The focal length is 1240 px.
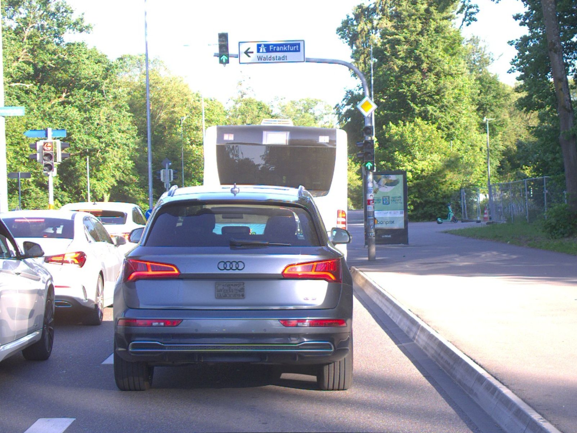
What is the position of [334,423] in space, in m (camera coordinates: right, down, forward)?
(0.32, 1.42, 8.54)

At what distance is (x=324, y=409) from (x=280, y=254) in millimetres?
1178

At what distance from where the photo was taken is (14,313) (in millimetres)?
9760

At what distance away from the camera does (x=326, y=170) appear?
69.3 ft

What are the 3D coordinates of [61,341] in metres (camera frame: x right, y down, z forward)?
(-2.20, 1.20, 12.00)

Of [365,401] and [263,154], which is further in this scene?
[263,154]

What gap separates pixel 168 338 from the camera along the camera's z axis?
879 cm

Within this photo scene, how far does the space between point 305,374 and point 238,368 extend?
3.72 ft

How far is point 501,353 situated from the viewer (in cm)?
1096

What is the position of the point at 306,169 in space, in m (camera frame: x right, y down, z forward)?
(0.31, -0.79, 21.09)

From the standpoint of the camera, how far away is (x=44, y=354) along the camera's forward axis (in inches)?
458

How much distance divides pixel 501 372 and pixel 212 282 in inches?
98.0

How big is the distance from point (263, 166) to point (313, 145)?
36.8 inches

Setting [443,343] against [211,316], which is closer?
[211,316]

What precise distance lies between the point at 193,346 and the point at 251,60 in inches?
943

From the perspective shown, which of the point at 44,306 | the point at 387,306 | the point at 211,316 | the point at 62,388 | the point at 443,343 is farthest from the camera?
the point at 387,306

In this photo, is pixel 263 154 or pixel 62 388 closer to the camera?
pixel 62 388

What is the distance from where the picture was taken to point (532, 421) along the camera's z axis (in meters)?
7.82

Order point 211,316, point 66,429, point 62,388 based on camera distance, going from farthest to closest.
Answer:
point 62,388 > point 211,316 > point 66,429

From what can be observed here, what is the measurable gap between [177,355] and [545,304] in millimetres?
7727

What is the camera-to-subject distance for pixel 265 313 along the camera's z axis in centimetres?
884

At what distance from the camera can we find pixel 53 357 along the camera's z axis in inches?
461

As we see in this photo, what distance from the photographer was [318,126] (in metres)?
21.2
